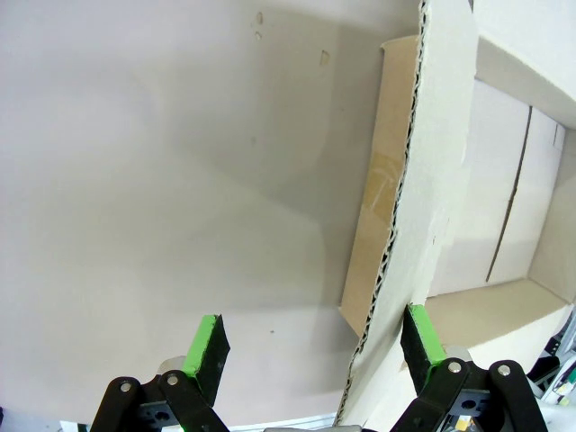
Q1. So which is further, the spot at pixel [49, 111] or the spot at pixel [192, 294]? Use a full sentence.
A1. Between the spot at pixel [49, 111] and the spot at pixel [192, 294], the greater distance from the camera belongs to the spot at pixel [192, 294].

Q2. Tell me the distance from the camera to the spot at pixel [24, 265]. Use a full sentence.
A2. The range from the camera to the spot at pixel [24, 265] is 212 mm.

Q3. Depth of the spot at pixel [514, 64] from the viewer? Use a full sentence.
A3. Measured from the camera, the spot at pixel [514, 64] is 186 mm away.

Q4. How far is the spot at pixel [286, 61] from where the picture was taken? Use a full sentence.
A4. In camera coordinates, the spot at pixel [286, 61] has a depth of 223 mm.

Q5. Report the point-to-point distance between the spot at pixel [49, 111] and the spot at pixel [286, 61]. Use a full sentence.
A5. The vector from the spot at pixel [49, 111] to the spot at pixel [286, 61] has a length of 181 mm.

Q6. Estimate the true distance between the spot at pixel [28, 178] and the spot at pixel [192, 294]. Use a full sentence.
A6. The distance from the spot at pixel [28, 178] to the spot at pixel [192, 294] is 168 mm.

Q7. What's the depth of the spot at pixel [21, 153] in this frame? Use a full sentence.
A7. From the viewpoint of this photo, the spot at pixel [21, 153] is 186 mm away.

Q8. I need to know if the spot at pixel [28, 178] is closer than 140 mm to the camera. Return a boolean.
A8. false

